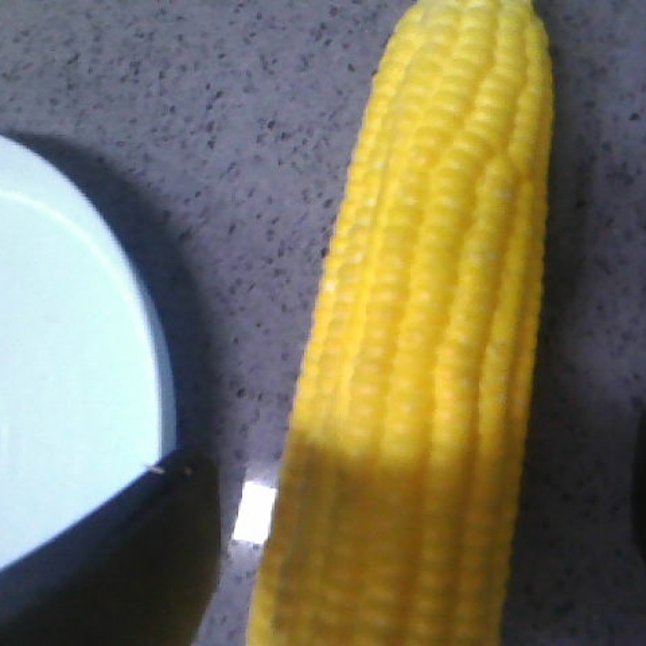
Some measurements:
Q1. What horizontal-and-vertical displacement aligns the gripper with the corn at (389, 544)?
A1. 0.8 centimetres to the left and 1.1 centimetres down

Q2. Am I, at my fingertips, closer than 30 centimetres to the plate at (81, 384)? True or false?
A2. true

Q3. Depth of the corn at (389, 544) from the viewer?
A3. about 12.0 centimetres

